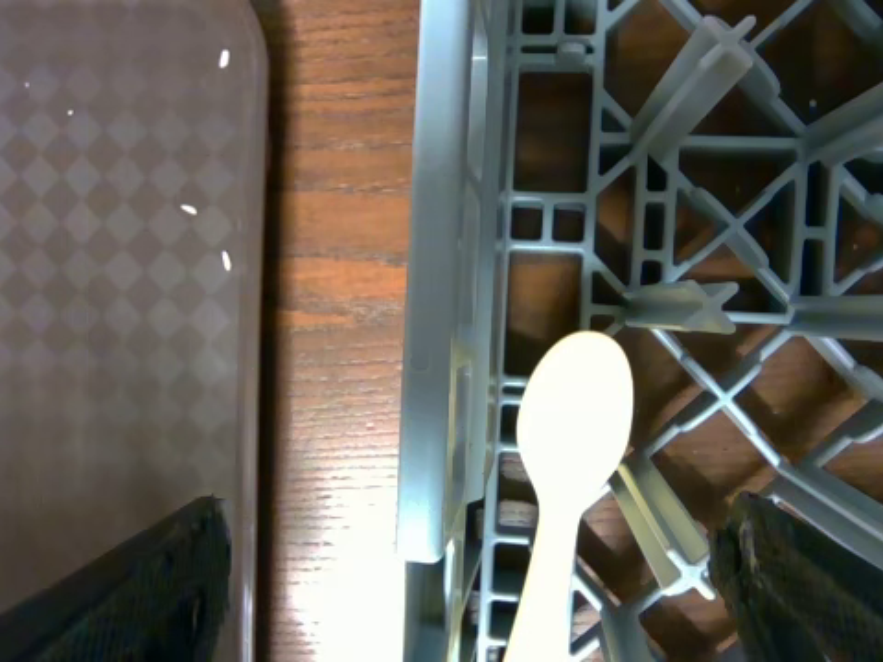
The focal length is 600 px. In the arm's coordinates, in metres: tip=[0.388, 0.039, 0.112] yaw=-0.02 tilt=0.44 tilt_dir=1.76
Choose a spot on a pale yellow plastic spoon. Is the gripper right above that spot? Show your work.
Pale yellow plastic spoon: at (578, 394)
Spot straight below the gripper: (490, 458)
Offset right in the image ≈ 0.024 m
Offset up in the image ≈ 0.015 m
Image right, in the arm's axes = (cos(yaw), sin(yaw)) = (cos(-0.02), sin(-0.02)) = (1.000, -0.020)
Image up, in the arm's axes = (-sin(yaw), cos(yaw)) = (0.020, 1.000)
Move = offset right × image right + offset up × image up = 0.024 × (1.000, -0.020) + 0.015 × (0.020, 1.000) = (0.024, 0.015) m
New position = tip + move = (0.388, 0.039) + (0.024, 0.015) = (0.412, 0.054) m
Length of the move = √(0.024² + 0.015²) = 0.028 m
Lined up (within 0.02 m)? 0.028 ≥ 0.02, so no
